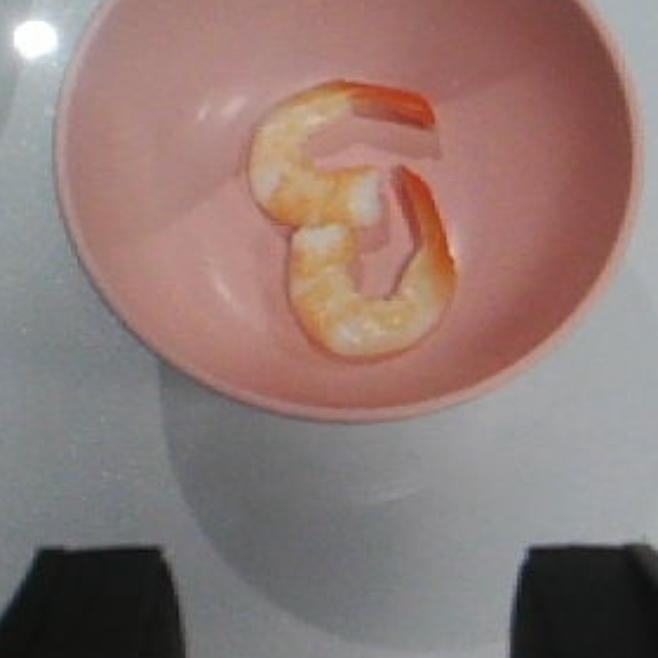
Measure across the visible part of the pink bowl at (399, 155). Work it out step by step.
Physical size ≈ 13.5 cm
Endpoints: (57, 155), (638, 155)
Size in pixels = 638 − 57 = 581 px
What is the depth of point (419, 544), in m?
0.299
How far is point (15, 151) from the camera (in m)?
0.330
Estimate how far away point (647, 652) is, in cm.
9.5
